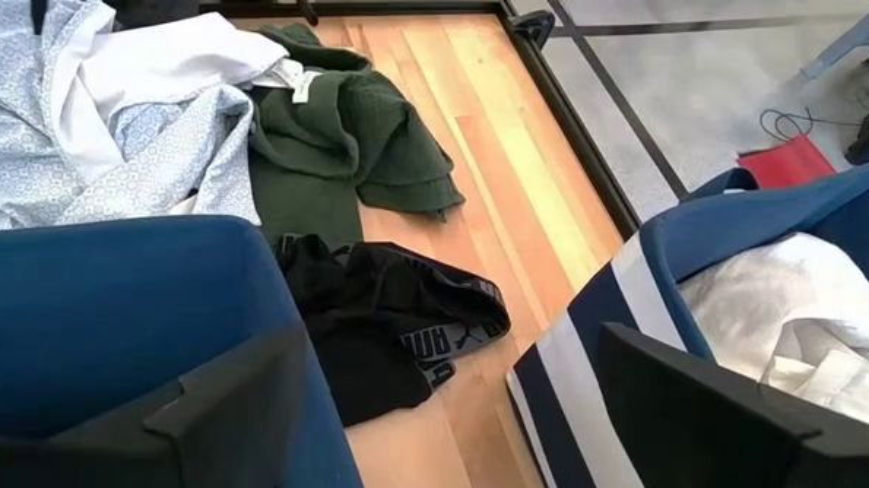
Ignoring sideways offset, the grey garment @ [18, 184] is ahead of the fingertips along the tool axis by 27.2cm.
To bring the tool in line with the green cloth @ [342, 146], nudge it left.
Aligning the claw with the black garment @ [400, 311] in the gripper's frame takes 2.0cm to the left and 13.5cm down.
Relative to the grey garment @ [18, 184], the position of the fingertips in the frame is lower.
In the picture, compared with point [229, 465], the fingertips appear higher.
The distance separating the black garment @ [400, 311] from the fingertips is 32.0cm.
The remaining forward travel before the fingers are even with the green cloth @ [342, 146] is 37.3cm.
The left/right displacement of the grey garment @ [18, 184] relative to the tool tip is 32.0cm to the left.
